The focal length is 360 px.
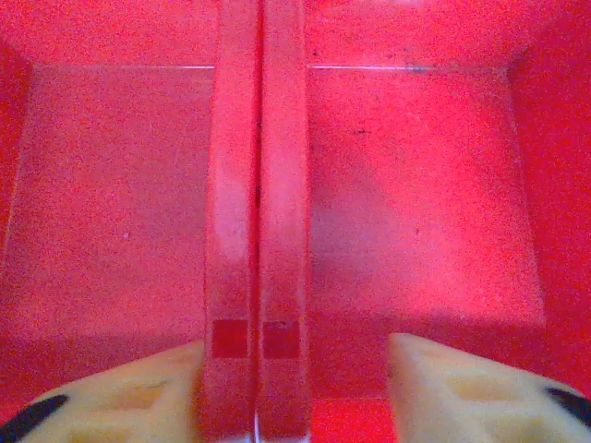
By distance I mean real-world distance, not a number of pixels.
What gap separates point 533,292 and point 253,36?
0.14 meters

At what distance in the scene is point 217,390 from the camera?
0.07m

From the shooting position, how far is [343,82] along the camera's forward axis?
16.6 centimetres

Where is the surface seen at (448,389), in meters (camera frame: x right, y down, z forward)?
(0.028, 0.031, 0.066)

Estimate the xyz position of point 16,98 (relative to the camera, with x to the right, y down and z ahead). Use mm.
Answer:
(-124, -54, 156)

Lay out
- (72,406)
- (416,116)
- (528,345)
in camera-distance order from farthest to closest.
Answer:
(416,116) > (528,345) > (72,406)

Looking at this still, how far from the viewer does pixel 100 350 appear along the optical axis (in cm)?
14.0

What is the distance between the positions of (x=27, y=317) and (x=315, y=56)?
163 millimetres

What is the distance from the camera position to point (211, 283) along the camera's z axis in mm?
71

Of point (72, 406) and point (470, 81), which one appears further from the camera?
point (470, 81)

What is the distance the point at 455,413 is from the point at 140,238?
0.435ft

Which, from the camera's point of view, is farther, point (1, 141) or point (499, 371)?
point (1, 141)

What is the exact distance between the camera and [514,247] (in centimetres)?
15.2

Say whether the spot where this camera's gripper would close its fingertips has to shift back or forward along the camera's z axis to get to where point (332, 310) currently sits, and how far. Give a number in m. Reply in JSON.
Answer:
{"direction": "forward", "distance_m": 0.051}

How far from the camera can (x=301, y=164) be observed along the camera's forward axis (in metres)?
0.09

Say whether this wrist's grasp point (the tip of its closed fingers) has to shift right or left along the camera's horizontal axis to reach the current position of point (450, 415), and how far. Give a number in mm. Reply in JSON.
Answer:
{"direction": "right", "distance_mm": 22}

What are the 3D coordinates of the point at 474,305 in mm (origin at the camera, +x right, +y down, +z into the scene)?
(72, 34, 146)

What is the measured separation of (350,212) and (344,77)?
64mm

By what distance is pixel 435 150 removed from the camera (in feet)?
0.53

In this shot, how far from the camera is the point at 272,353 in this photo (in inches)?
2.70

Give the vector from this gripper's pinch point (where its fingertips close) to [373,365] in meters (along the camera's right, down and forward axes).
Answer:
(0.028, 0.022, 0.047)

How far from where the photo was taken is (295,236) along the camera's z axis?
7.5 cm

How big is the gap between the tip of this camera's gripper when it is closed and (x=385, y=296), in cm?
6.3

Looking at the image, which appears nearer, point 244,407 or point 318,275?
point 244,407

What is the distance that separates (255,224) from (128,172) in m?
0.11

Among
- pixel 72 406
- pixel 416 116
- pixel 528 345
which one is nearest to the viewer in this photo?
pixel 72 406

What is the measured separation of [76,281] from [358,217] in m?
0.12
